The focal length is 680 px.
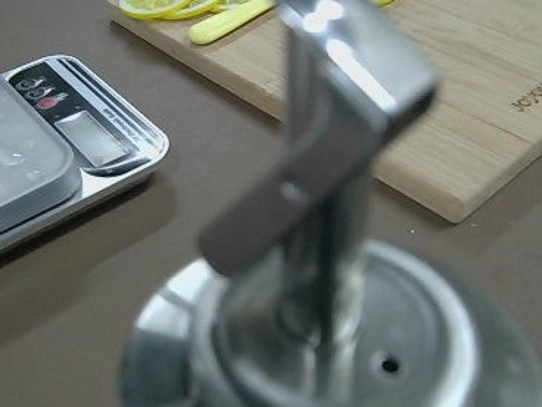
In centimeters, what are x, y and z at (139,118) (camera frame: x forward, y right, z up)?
(39.7, -7.8, 5.0)

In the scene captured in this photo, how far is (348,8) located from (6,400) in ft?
0.832

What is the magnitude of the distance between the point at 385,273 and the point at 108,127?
28.3cm

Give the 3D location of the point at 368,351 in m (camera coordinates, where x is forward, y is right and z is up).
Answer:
(0.126, 0.018, -0.027)

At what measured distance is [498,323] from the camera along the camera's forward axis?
5.62 inches

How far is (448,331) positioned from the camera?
13.2 cm

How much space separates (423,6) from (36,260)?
12.44 inches

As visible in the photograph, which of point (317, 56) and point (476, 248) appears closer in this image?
point (317, 56)

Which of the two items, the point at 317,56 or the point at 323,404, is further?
the point at 323,404

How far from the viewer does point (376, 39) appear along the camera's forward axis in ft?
0.314

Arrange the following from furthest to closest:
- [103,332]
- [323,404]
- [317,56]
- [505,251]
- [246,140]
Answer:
[246,140] > [505,251] > [103,332] > [323,404] > [317,56]

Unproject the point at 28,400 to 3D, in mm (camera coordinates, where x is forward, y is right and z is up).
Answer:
(288, -103, -84)

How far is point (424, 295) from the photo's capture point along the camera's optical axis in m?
0.138

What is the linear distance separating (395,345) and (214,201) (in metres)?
0.252

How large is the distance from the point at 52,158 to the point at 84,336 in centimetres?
9.6

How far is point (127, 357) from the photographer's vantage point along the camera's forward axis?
0.453ft

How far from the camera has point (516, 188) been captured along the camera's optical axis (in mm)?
369

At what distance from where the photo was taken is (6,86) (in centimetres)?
39.8

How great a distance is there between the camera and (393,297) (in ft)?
0.451

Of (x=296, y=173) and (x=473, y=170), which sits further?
(x=473, y=170)

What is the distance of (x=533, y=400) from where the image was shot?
0.438 feet

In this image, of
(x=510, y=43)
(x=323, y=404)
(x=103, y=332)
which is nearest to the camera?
(x=323, y=404)

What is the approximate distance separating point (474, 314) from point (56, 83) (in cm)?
35.5
